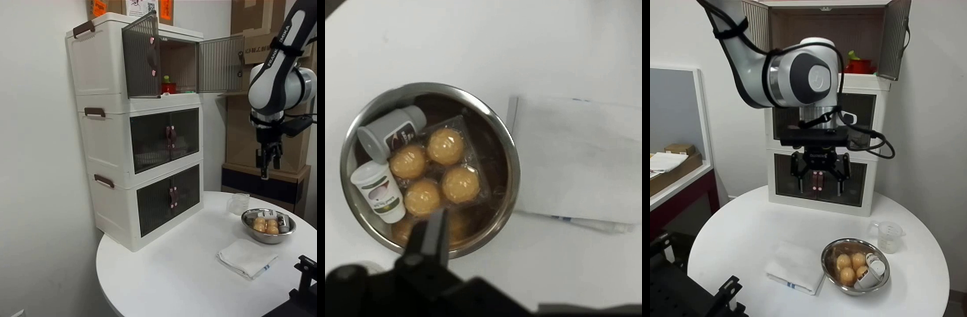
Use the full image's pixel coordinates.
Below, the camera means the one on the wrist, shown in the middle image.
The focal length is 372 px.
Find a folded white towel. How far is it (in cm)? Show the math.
Location: (590, 157)
Edges: (577, 223), (593, 102)
Apparent size = √((593 − 577)² + (223 − 102)²) = 122 px
True size ≈ 14.9 cm
Depth = focal length × true size ÷ apparent size = 372 × 14.9 ÷ 122 = 45.4 cm
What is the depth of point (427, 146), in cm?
42.5
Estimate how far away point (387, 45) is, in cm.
46.2
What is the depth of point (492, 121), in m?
0.384
